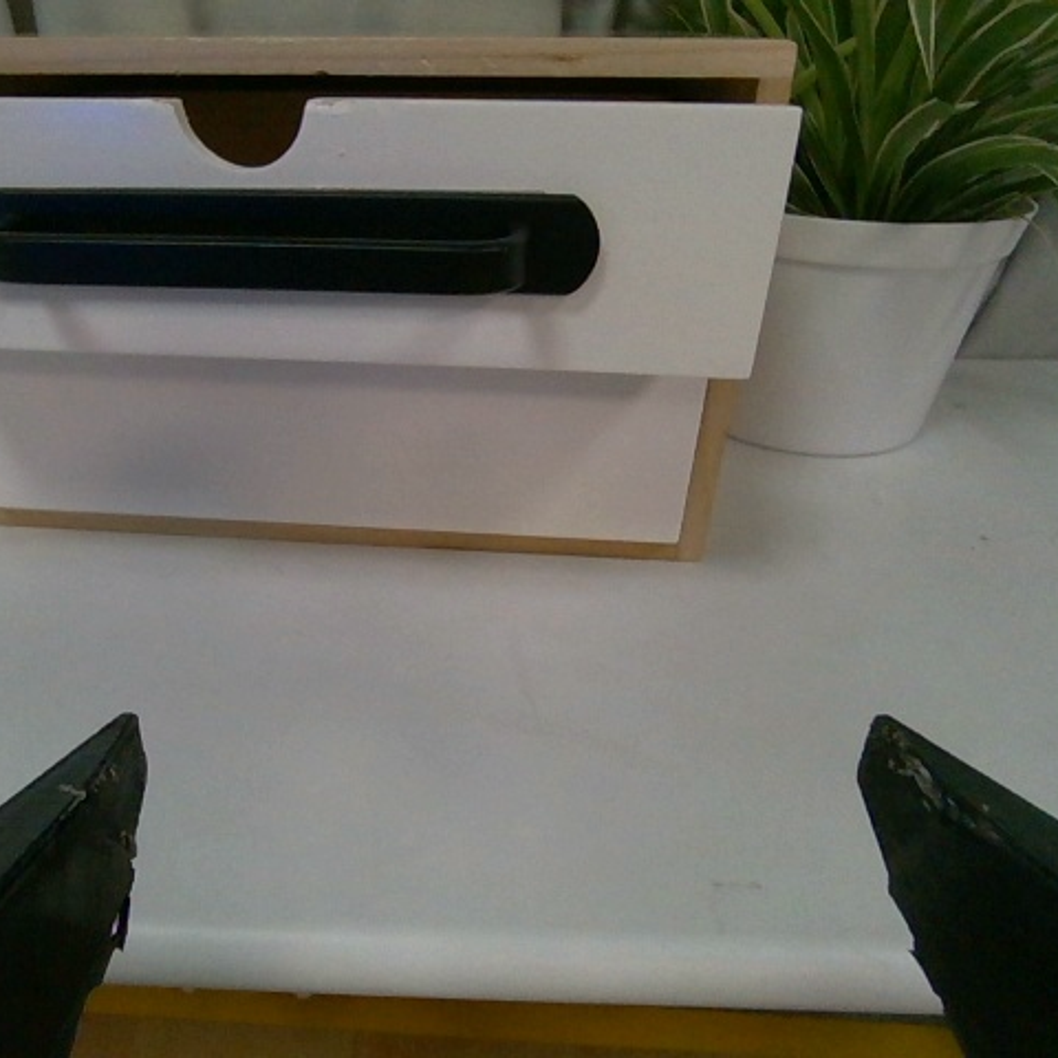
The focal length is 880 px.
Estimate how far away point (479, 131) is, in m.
0.251
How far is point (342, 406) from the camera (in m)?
0.373
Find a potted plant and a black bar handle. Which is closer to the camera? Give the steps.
Potted plant: at (865, 265), depth ~ 42.4 cm
Black bar handle: at (199, 241), depth ~ 27.1 cm
Depths: 27.1 < 42.4
Closer: black bar handle
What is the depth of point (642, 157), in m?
0.250
